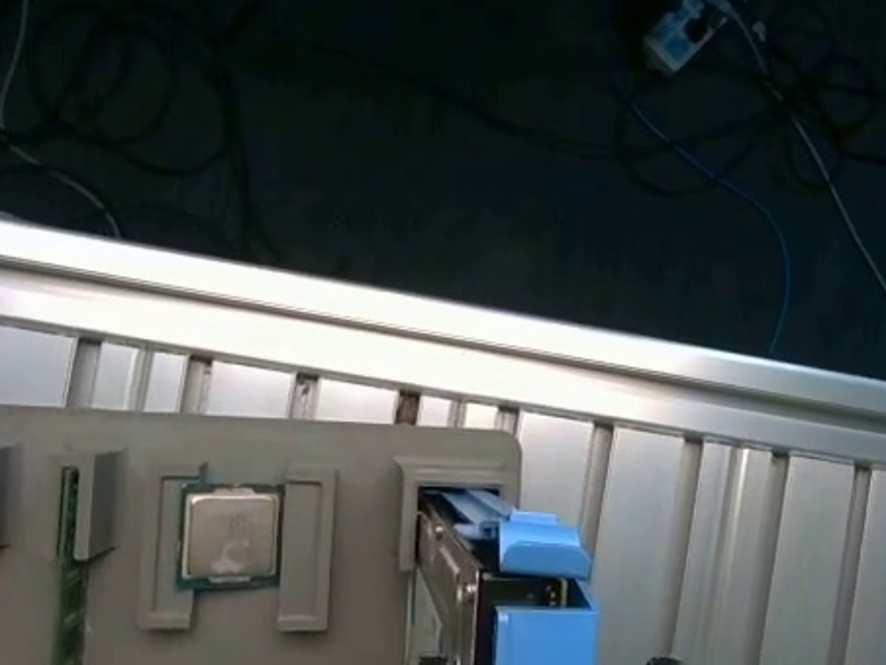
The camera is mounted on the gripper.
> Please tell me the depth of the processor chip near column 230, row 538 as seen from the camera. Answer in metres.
0.280
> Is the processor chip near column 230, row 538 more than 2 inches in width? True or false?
false
